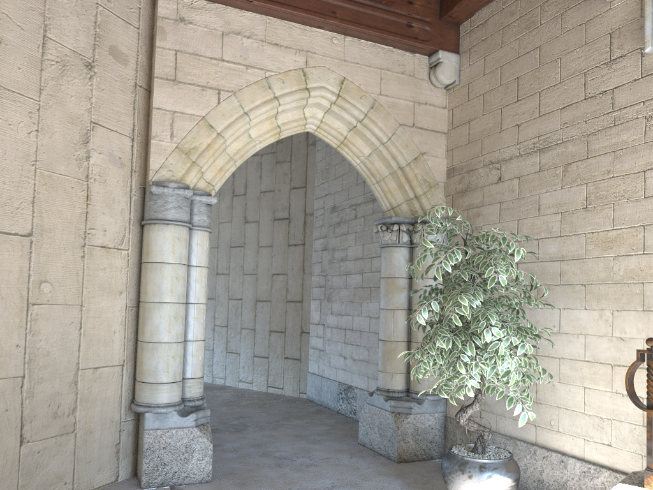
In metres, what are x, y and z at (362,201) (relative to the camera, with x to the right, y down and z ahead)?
(0.35, -0.67, 5.43)

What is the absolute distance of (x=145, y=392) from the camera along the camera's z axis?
325cm

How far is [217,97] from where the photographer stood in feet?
11.6

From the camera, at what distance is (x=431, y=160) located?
4171mm

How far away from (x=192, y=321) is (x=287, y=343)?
10.5ft

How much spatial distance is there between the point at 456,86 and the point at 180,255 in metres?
2.37

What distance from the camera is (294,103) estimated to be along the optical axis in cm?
381

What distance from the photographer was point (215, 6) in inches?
139

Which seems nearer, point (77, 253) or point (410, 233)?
point (77, 253)

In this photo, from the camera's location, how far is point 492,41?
382 cm

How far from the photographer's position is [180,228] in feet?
11.0

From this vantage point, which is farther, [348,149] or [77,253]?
[348,149]

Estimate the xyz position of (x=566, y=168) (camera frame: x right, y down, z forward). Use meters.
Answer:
(1.35, -0.58, 3.19)

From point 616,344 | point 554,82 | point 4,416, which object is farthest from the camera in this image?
point 554,82

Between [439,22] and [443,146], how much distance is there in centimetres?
88

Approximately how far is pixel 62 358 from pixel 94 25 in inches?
71.9

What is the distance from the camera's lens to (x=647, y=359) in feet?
7.62

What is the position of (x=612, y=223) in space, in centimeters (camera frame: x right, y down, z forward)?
(147, -24, 289)

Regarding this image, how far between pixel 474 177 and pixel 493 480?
2.04 m

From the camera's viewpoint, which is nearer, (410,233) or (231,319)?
(410,233)

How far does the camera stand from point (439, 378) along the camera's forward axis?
13.3ft

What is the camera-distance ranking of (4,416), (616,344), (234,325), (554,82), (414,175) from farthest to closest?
(234,325) → (414,175) → (554,82) → (616,344) → (4,416)

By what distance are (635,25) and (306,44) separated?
1957mm
